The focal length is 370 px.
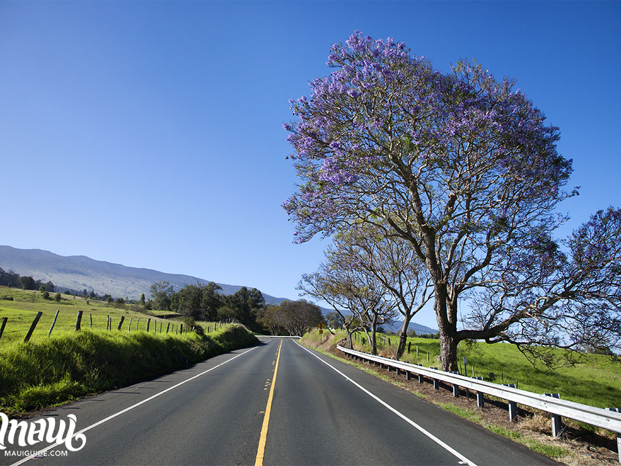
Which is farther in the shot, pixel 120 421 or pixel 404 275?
pixel 404 275

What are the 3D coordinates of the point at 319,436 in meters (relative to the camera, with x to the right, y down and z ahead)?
(0.19, 3.96, 7.16)

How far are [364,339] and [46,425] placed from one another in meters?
44.0

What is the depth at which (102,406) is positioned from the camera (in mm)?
9968

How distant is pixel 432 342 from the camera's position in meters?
46.4

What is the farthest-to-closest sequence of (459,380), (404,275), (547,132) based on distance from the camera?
(404,275), (547,132), (459,380)

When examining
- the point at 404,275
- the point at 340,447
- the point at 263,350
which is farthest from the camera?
the point at 263,350

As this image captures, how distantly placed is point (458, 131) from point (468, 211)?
345cm

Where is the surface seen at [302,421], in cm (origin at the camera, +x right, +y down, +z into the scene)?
(-16, 427, 837)

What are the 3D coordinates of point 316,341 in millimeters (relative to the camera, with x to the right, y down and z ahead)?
(1159, 18467, 63133)

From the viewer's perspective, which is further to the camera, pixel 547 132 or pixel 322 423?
pixel 547 132

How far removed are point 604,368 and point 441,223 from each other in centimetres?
2709

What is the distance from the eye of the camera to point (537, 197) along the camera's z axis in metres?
14.4

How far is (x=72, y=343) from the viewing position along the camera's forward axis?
13611 millimetres

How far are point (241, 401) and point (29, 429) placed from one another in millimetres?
4810

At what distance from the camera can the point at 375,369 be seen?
23112 millimetres

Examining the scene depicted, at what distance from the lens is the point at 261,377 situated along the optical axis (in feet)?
54.7

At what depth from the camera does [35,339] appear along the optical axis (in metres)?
12.6

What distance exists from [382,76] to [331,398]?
37.4ft

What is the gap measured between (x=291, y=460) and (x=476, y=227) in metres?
11.3

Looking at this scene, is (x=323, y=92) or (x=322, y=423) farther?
(x=323, y=92)

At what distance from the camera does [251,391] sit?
12.4 meters

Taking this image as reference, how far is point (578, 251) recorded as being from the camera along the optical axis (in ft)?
42.0
